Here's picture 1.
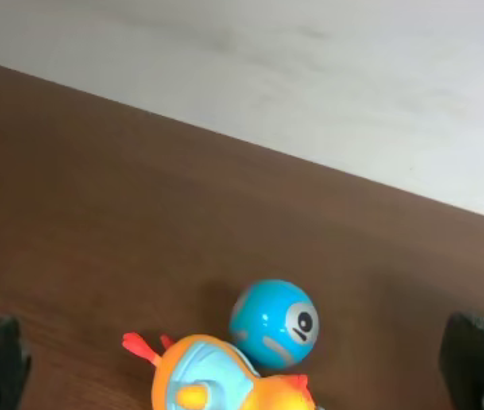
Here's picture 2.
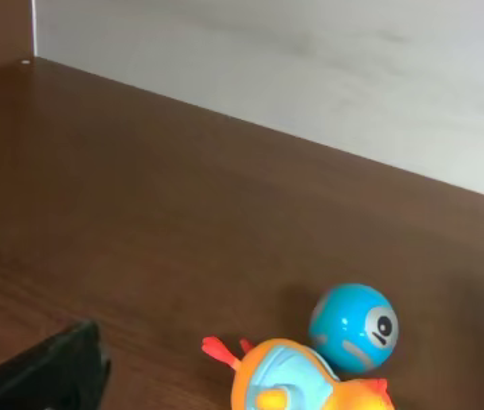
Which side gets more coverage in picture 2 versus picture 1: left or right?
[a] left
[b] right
a
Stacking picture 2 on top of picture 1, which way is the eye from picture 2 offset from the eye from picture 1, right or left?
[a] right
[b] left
a
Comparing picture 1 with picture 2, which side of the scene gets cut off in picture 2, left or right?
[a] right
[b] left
a
